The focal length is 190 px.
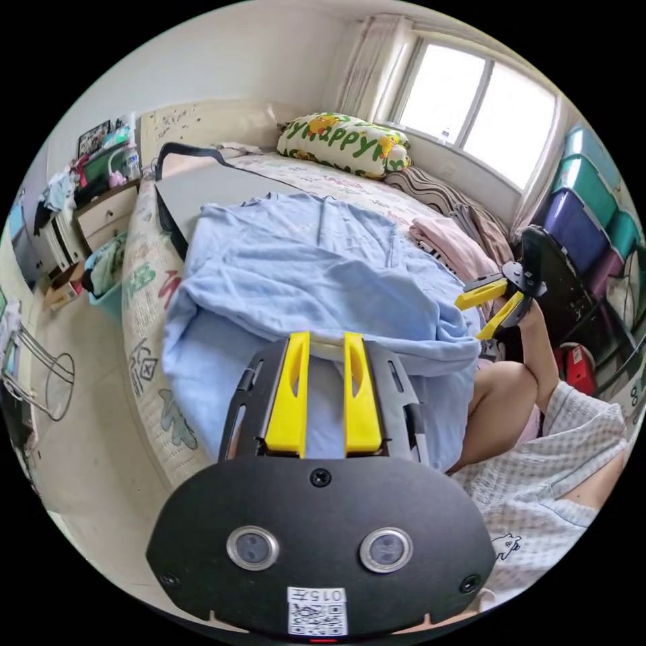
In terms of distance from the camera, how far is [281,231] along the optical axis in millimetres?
378

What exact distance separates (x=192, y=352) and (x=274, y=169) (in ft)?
3.913

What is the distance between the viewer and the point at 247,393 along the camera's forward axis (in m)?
0.077

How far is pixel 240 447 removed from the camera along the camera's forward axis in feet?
0.188

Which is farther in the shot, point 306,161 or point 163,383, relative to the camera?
point 306,161

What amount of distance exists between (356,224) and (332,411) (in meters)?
0.474

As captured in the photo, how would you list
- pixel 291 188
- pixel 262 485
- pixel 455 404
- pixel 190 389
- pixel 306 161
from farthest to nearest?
pixel 306 161, pixel 291 188, pixel 455 404, pixel 190 389, pixel 262 485

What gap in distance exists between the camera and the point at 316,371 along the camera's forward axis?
212 mm

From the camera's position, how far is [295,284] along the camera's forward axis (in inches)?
10.77

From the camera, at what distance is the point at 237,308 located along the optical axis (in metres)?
0.211

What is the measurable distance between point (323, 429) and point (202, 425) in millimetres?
121

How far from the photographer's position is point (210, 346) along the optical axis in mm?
206

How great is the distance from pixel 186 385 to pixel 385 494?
214 mm

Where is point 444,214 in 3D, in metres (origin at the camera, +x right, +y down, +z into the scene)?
(0.885, -0.841, 1.080)

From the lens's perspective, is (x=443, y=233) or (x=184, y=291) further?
(x=443, y=233)

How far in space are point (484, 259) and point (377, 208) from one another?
455mm

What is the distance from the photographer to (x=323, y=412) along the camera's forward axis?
18.5 cm

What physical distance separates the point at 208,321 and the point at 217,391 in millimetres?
99

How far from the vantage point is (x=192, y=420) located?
152 millimetres

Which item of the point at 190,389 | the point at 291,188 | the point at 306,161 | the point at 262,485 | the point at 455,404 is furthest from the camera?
the point at 306,161

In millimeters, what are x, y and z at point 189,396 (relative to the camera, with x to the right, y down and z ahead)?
(-144, 72, 163)

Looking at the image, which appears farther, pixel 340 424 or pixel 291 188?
pixel 291 188

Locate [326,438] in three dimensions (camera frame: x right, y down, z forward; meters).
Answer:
(0.002, 0.109, 0.169)
